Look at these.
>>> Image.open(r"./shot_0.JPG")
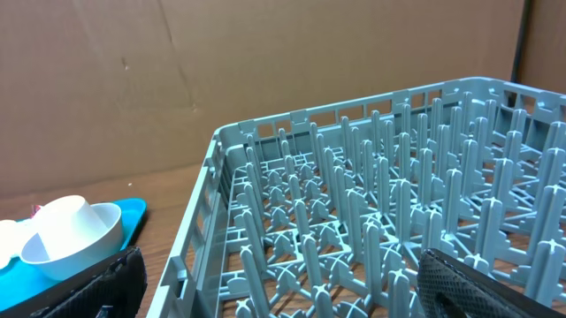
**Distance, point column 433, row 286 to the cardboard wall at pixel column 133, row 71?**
598 millimeters

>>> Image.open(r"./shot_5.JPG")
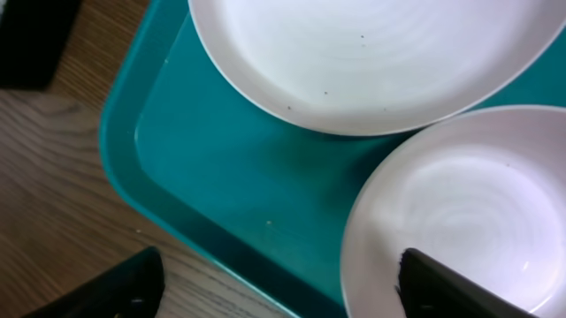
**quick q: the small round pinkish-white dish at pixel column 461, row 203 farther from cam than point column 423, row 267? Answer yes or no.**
Yes

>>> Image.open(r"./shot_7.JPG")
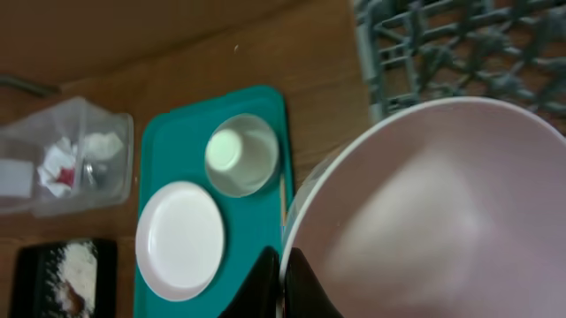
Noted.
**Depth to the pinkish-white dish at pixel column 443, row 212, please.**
117 millimeters

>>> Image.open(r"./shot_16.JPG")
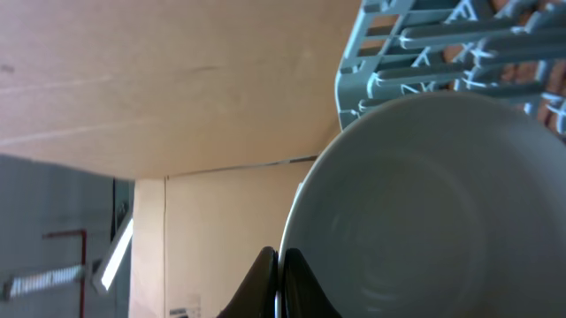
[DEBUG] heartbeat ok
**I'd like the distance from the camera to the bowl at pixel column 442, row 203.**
123 millimeters

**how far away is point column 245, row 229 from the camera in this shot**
1188 millimeters

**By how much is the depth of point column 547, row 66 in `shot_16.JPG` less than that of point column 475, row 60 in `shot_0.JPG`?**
400 millimeters

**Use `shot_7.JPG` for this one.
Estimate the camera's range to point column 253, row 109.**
470 millimeters

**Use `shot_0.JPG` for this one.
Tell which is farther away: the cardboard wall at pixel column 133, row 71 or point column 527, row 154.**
The cardboard wall at pixel column 133, row 71

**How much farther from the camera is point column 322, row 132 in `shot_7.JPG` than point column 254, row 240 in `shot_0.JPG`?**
112 millimeters

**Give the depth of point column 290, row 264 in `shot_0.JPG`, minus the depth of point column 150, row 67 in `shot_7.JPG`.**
-289 millimeters

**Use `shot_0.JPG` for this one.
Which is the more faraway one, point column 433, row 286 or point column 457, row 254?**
Point column 457, row 254

